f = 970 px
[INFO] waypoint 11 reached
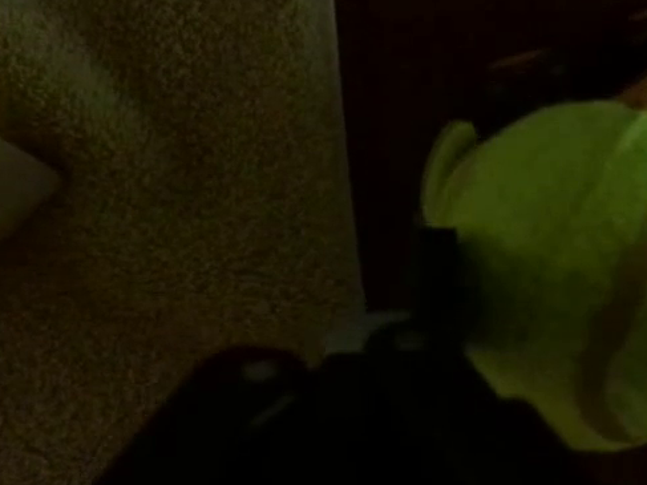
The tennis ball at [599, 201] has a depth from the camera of 6 inches.
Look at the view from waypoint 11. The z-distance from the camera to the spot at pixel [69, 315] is 11 inches.
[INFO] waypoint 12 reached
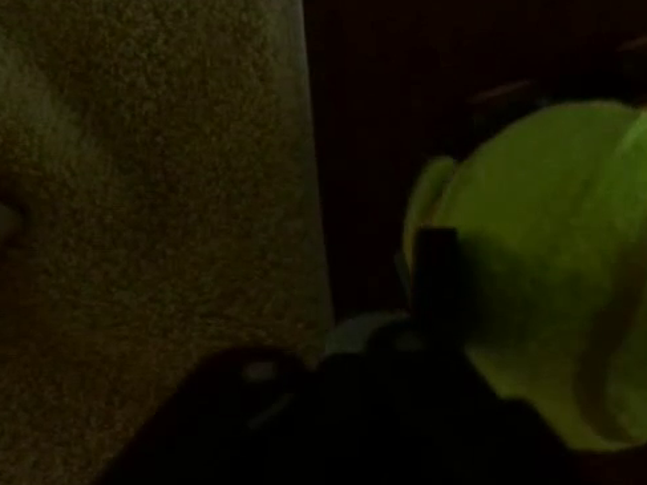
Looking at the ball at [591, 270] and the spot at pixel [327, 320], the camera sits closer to the ball at [591, 270].
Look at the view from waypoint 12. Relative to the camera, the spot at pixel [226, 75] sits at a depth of 10 inches.
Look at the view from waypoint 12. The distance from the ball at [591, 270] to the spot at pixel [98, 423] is 7 inches.
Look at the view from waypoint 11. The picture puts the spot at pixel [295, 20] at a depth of 11 inches.
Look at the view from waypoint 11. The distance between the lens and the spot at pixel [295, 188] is 11 inches.
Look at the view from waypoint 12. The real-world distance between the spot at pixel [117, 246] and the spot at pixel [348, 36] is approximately 3 inches.
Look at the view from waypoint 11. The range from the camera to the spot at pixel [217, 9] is 11 inches.
